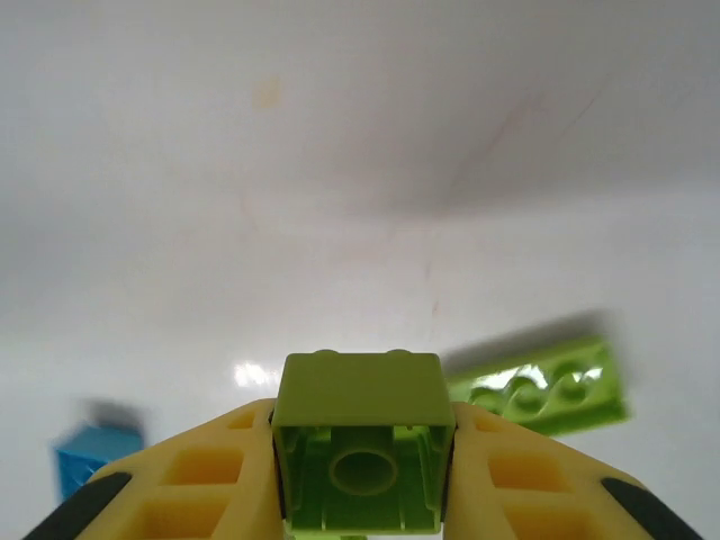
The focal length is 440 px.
[request] A crop window is centered on the loose blue brick at pixel <96, 450>. To re-center it on the lime brick at pixel <362, 416>, which way should it slide, right or left?
[reply] right
[request] Would a right-to-left scan of this photo reach the loose blue brick at pixel <96, 450> before the lime brick at pixel <362, 416>?
[reply] no
[request] If a torch held at the camera lights two identical objects, which ends up lit more strongly, the loose blue brick at pixel <96, 450> or the lime brick at pixel <362, 416>?
[reply] the lime brick
[request] Does the lime brick at pixel <362, 416> miss out on being the more distant of it and the loose blue brick at pixel <96, 450> from the lens?
[reply] yes
